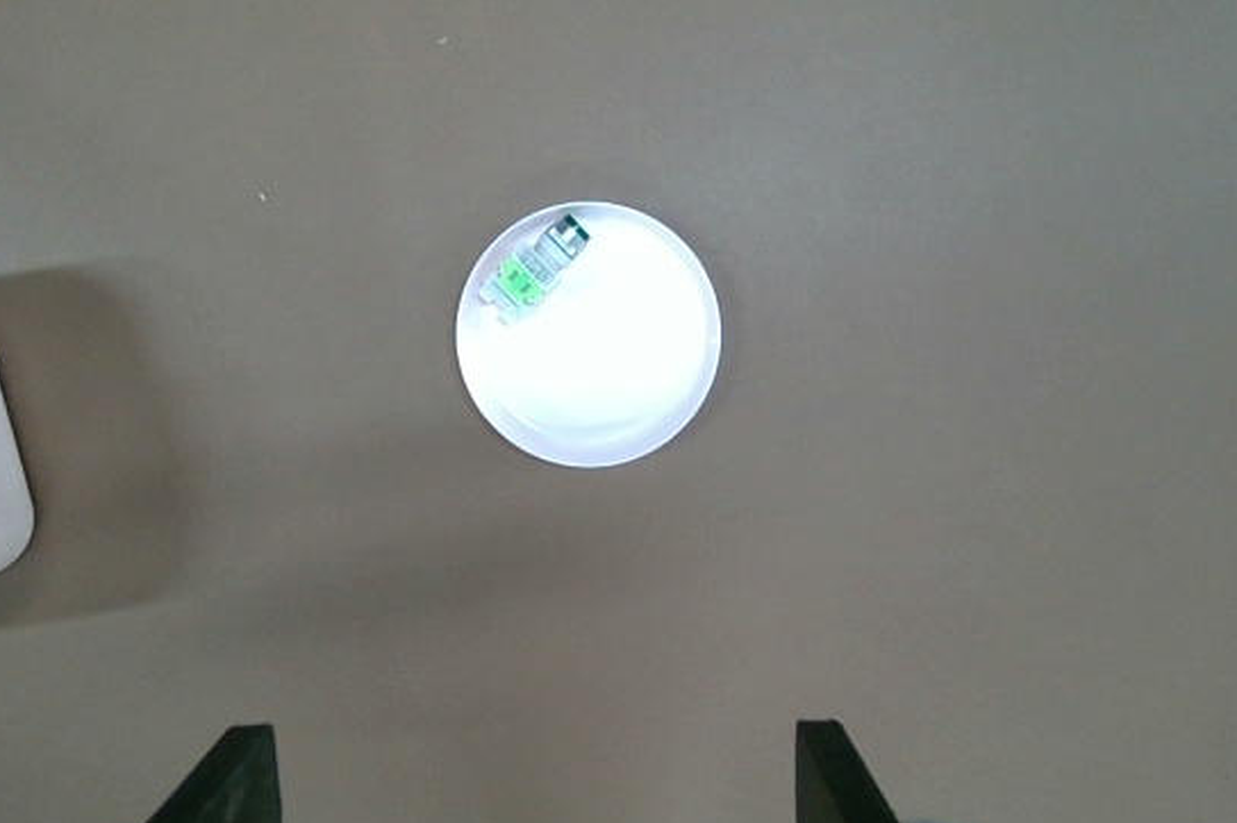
Operator: Looking at the plate, how wide is it? A rough figure will do.
Robot: I'd put it at 18 centimetres.
